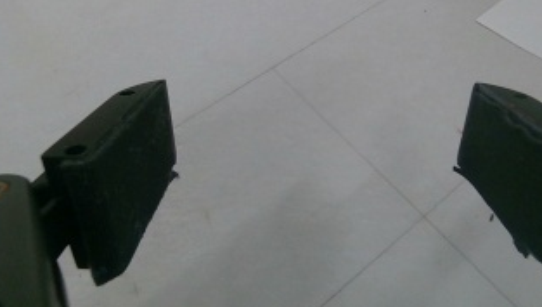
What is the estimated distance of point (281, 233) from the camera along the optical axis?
134 millimetres

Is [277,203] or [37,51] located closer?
[277,203]

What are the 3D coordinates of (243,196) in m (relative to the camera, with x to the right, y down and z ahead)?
(-0.010, 0.016, 0.142)

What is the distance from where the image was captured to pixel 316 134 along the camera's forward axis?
153 mm

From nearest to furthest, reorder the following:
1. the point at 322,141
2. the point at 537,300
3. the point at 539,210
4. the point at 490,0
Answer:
the point at 539,210 → the point at 537,300 → the point at 322,141 → the point at 490,0

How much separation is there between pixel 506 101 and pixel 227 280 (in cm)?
9.8

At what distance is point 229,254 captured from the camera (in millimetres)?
132

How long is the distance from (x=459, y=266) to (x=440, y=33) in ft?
0.359

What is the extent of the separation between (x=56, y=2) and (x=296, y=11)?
5.32 inches

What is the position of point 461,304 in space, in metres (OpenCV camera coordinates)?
(0.060, 0.047, 0.116)

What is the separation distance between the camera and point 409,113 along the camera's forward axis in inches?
6.03

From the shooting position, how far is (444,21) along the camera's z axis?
17.7 cm

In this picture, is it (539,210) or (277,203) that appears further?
(277,203)

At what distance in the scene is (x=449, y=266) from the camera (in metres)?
0.122

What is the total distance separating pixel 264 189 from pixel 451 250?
6.9 cm

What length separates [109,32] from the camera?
196 millimetres

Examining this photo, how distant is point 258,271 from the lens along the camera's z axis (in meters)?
0.128

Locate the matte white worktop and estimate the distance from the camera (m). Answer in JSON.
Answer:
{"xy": [101, 19], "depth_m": 0.201}
